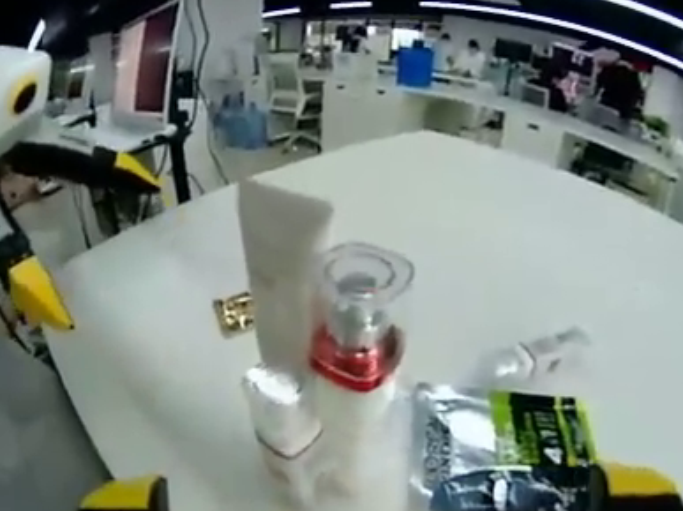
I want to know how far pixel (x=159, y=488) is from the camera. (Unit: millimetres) 86
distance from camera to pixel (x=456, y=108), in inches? 122.1
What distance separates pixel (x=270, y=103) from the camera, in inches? 132.7
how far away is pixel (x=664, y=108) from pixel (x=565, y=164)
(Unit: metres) 2.974
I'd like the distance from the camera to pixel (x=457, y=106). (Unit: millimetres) 3097
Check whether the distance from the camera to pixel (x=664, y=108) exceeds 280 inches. Nope.
